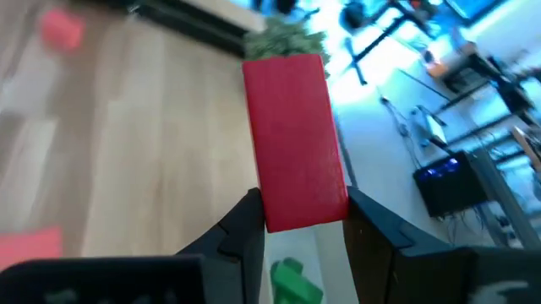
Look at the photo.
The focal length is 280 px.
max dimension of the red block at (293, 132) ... 2.4 in
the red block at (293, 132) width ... 1.1 in
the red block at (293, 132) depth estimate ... 3.8 in
